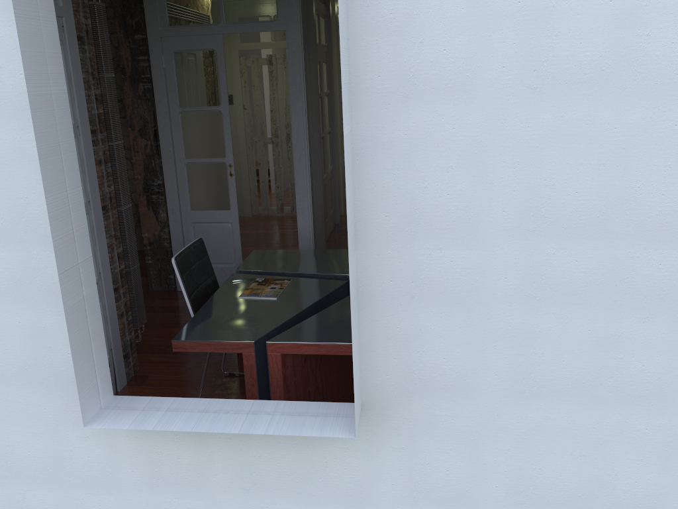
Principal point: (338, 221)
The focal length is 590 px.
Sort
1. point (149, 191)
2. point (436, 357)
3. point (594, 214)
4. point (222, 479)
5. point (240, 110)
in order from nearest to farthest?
point (594, 214), point (436, 357), point (222, 479), point (149, 191), point (240, 110)

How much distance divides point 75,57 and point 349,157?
2.11 meters

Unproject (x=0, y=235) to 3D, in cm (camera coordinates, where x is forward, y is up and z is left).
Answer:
(212, -5, 122)

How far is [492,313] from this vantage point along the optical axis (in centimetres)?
195

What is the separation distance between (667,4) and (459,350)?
1.22 meters

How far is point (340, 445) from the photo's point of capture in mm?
2155

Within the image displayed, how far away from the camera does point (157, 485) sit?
2.30 meters

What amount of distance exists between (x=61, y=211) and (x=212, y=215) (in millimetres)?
3166

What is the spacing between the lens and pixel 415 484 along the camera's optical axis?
2.16m

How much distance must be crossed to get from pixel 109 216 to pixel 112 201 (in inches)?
4.0

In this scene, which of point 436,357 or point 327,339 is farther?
point 327,339

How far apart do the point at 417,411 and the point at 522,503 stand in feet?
1.69

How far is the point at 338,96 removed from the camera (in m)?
7.48

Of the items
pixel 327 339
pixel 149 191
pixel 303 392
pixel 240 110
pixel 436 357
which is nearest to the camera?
pixel 436 357

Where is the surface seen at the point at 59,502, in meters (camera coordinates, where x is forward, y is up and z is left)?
(2.39, -1.14, 1.14)

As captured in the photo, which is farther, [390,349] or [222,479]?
[222,479]

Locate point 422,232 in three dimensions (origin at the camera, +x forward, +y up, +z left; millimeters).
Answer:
(1918, -37, -274)

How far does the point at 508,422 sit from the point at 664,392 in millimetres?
518

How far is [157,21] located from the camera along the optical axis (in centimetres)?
471

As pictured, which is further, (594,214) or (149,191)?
(149,191)

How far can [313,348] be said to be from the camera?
8.71 ft

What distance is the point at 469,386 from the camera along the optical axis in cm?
203

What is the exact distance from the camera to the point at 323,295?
3212 mm
